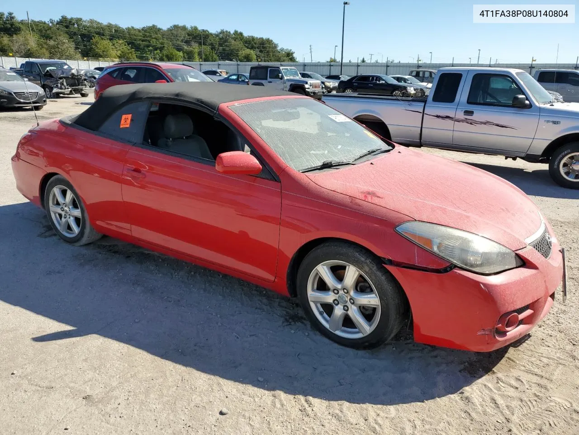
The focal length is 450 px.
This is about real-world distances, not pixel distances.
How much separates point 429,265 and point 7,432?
7.88ft

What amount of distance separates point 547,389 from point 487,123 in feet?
20.2

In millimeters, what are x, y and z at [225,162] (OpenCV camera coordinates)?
(-431, -367, 3066)

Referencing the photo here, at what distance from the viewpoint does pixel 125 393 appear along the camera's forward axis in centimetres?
261

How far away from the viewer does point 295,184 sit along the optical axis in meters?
3.06

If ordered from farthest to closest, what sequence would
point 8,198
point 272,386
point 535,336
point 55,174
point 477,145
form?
point 477,145 → point 8,198 → point 55,174 → point 535,336 → point 272,386

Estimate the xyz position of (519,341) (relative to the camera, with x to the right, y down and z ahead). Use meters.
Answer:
(1.57, 0.85, 3.12)

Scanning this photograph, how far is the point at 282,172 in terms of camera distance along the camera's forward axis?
123 inches

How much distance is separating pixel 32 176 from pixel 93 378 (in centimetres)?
283

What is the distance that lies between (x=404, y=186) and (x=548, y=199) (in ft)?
15.5

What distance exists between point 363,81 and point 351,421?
2395cm

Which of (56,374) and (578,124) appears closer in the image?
(56,374)

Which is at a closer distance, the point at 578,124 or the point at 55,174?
the point at 55,174

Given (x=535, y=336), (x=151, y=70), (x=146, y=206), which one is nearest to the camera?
(x=535, y=336)

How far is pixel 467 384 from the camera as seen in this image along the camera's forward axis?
8.87ft

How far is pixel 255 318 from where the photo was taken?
339cm

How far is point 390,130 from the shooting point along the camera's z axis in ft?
29.0

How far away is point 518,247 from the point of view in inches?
107

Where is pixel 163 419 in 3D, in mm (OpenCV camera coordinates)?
(-670, 1078, 2428)

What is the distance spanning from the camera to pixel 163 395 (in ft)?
8.52

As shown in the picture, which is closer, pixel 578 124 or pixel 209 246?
pixel 209 246

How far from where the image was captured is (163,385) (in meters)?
2.68

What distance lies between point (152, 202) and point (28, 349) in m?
1.36
